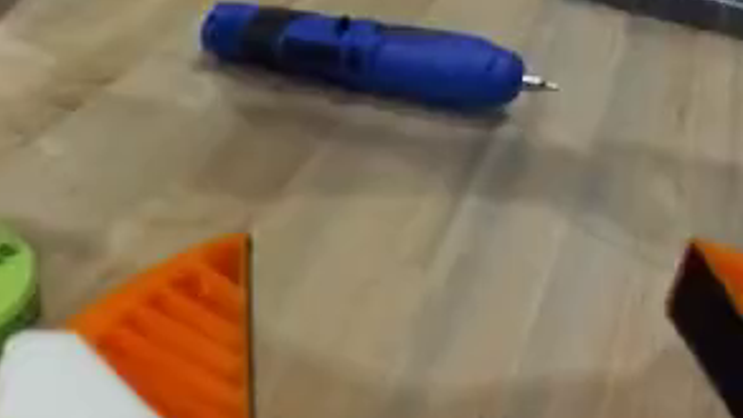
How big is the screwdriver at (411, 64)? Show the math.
Physical span ≈ 24.4 cm
Edge pixels: (201, 34), (555, 85)
Apparent span = √((555 - 201)² + (85 - 34)²) = 358 px
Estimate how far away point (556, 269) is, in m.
0.475
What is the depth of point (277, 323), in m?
0.418
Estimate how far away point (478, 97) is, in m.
0.571
